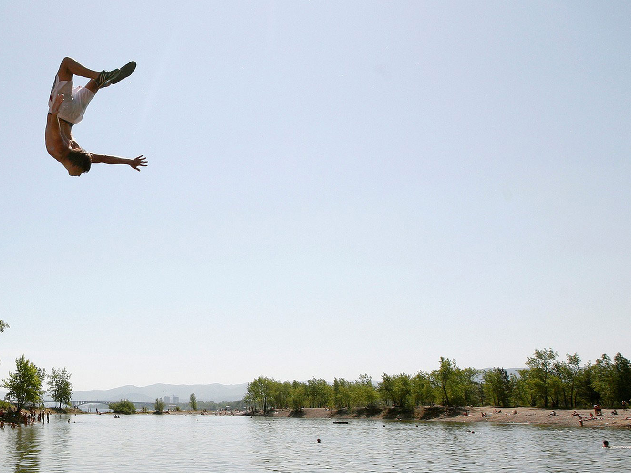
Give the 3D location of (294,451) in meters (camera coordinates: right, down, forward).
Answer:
(-1.79, 17.99, 39.46)

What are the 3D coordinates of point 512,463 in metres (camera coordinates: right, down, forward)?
(12.95, 15.01, 31.61)

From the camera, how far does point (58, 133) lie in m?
5.56

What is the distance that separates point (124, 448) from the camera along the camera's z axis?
1534 inches

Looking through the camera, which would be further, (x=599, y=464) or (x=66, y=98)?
(x=599, y=464)

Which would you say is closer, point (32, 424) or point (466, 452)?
point (466, 452)

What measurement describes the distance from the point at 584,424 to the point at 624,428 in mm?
7203

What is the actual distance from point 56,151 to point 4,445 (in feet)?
124

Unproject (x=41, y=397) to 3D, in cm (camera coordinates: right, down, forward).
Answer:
(-4124, 2429, 6966)

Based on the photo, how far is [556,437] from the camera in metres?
49.5

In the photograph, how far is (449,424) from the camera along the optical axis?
260 feet

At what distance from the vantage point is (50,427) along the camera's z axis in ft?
215

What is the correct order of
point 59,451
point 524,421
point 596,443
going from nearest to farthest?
point 59,451, point 596,443, point 524,421

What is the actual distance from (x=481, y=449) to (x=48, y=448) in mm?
34795

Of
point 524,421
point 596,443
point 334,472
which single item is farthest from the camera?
point 524,421

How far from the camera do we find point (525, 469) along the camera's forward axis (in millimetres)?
29119

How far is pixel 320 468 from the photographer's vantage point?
2864 cm

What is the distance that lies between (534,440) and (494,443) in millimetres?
4689

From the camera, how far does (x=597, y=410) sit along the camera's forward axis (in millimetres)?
66793

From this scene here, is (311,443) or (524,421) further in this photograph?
(524,421)

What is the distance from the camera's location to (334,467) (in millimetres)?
29588

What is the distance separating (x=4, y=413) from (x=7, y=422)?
2.09 m

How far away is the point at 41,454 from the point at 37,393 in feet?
132
